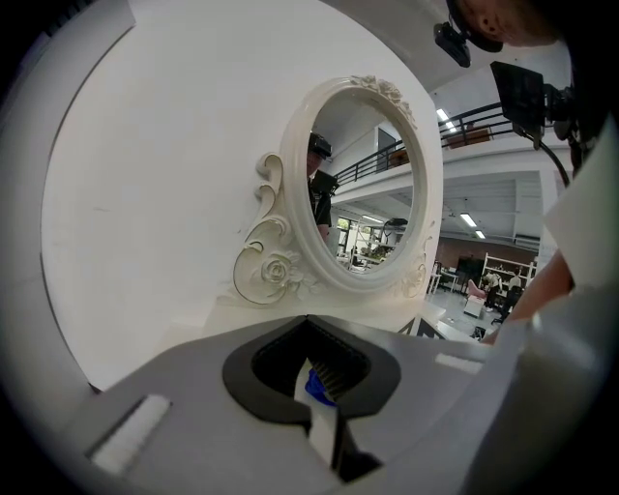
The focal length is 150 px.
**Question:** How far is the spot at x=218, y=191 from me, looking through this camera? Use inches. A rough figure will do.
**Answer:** Estimated at 11 in.

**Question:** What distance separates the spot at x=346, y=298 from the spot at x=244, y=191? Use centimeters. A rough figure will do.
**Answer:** Estimated: 36 cm.

